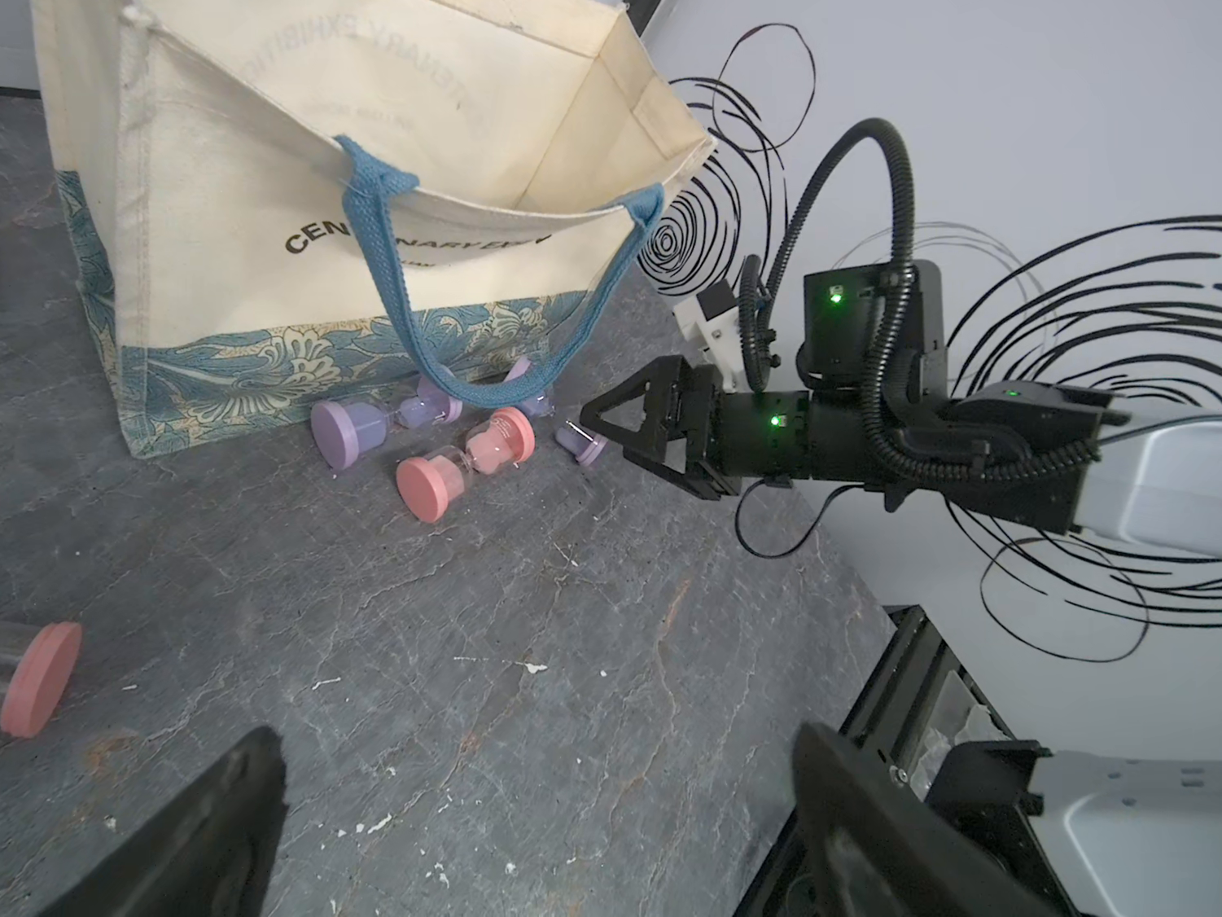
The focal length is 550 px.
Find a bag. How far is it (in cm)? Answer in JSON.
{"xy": [424, 87], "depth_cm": 37.0}
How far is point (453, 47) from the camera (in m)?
0.36
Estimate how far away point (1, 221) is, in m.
0.35
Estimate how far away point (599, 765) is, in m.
0.36
